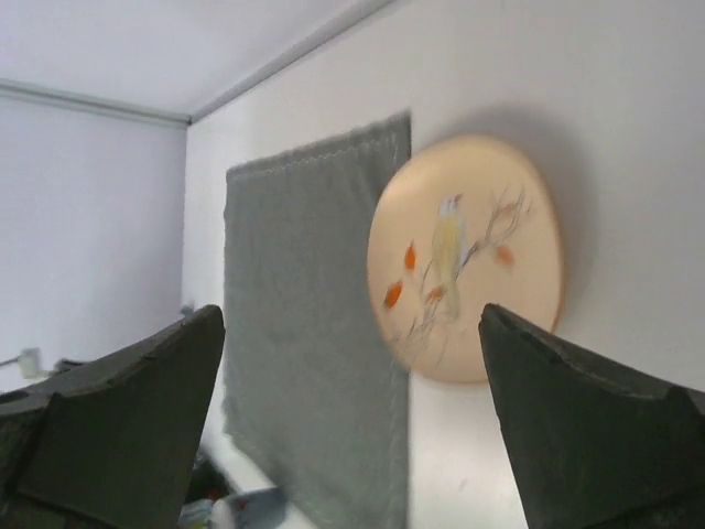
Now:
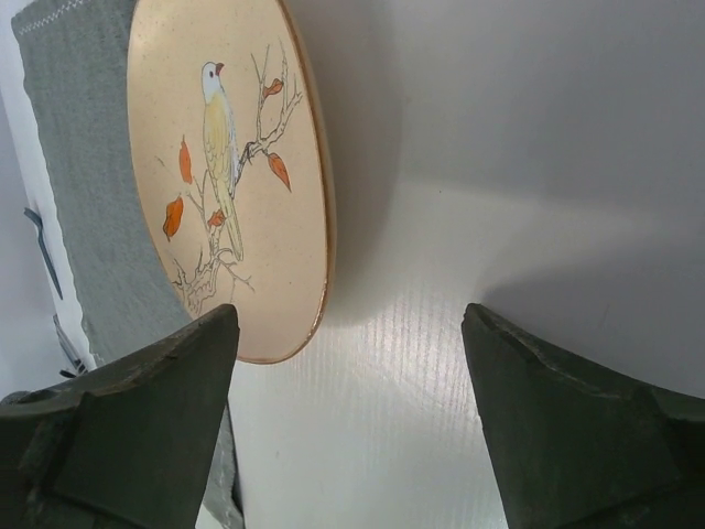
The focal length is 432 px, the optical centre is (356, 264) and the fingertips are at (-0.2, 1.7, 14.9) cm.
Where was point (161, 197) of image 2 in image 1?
[385, 281]
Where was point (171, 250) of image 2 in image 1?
[389, 317]
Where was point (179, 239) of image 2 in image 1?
[396, 309]
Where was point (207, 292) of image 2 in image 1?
[421, 345]
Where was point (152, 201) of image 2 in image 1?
[378, 283]
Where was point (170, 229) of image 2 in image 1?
[389, 303]
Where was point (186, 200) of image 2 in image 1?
[406, 281]
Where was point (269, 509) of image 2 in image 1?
out of view
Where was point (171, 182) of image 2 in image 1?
[395, 270]
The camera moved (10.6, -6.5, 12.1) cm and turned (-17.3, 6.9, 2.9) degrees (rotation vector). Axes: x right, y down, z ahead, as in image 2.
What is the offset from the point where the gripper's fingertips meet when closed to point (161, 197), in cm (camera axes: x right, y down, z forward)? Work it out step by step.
Same point in image 1: (385, 281)
Lens distortion: small
Corrected for the turn = (385, 281) rotated by (17.3, -6.9, -2.9) degrees = (330, 148)
Parallax in x = 330 - 161 = 169 px
Pixels from centre = 330 - 356 = -26 px
Depth = (focal length * move right - pixels from centre * move ahead) / parallax = (432 * 10.6 - (-26) * 12.1) / 169 = (4579.2 - (-314.6)) / 169 = 4893.8 / 169 = 29.0 cm
Right of the camera = (x - centre x) * depth / focal length = (161 - 356) * 29.0 / 432 = -13.1 cm
Down from the camera = (y - centre y) * depth / focal length = (197 - 264) * 29.0 / 432 = -4.5 cm
From the fingertips = (right, down, depth) - fingertips = (-13.1, -4.5, 29.0) - (-0.2, 1.7, 14.9) = (-12.9, -6.2, 14.1) cm
Between the fingers? no
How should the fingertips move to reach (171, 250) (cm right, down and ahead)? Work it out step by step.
Same point in image 1: (389, 317)
Lens distortion: small
Corrected for the turn = (389, 317) rotated by (17.3, -6.9, -2.9) degrees = (336, 185)
Parallax in x = 336 - 171 = 165 px
Pixels from centre = 336 - 356 = -20 px
Depth = (focal length * move right - pixels from centre * move ahead) / parallax = (432 * 10.6 - (-20) * 12.1) / 165 = (4579.2 - (-242)) / 165 = 4821.2 / 165 = 29.2 cm
Right of the camera = (x - centre x) * depth / focal length = (171 - 356) * 29.2 / 432 = -12.5 cm
Down from the camera = (y - centre y) * depth / focal length = (250 - 264) * 29.2 / 432 = -0.9 cm
From the fingertips = (right, down, depth) - fingertips = (-12.5, -0.9, 29.2) - (-0.2, 1.7, 14.9) = (-12.3, -2.6, 14.3) cm
Between the fingers? no
